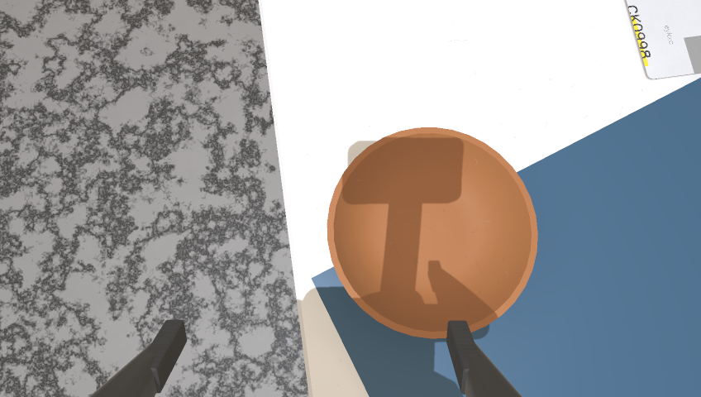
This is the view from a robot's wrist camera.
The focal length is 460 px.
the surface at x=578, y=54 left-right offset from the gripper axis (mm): right 135
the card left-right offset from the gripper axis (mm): right 186
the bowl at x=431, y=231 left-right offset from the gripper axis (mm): right 50
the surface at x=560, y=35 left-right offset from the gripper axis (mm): right 126
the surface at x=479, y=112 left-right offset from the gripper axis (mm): right 78
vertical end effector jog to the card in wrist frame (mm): up 71
